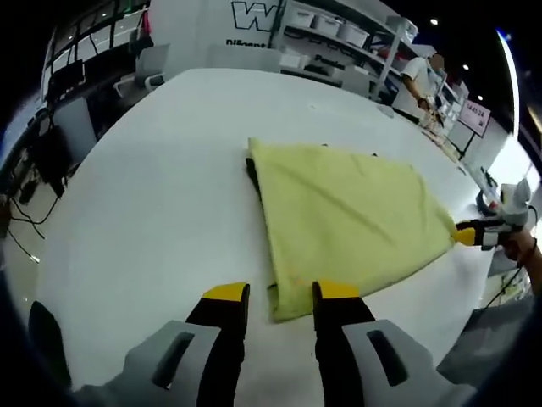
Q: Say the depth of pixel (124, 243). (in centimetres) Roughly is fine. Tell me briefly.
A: In this image, the depth of pixel (124, 243) is roughly 12 centimetres.
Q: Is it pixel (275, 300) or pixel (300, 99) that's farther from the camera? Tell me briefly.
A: As for pixel (275, 300) and pixel (300, 99), the farther away is pixel (300, 99).
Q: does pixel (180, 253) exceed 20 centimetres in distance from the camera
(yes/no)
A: No.
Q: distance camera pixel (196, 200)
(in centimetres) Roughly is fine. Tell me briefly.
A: From the lens, pixel (196, 200) is about 16 centimetres away.
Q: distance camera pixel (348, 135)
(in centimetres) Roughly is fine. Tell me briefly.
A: The camera sees pixel (348, 135) at a depth of 35 centimetres.
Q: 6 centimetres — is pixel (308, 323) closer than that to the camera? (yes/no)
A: No.
